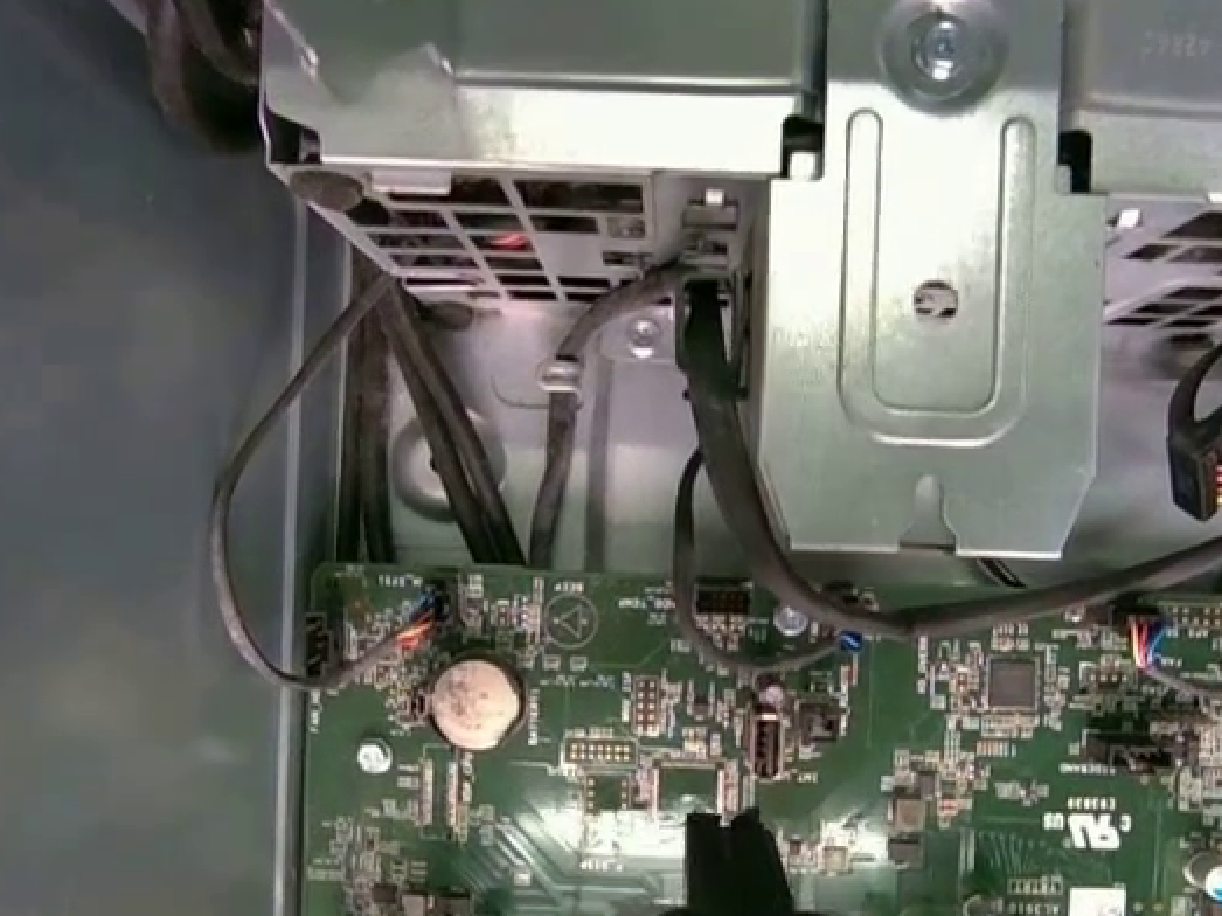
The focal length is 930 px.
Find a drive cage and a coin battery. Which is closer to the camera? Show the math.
Drive cage: pixel (935, 232), depth ≈ 13.2 cm
Coin battery: pixel (473, 699), depth ≈ 20.9 cm
Compare the depths: 13.2 < 20.9
Closer to the camera: drive cage
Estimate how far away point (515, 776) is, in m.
0.216
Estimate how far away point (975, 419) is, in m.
0.133
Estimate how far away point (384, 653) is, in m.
0.198
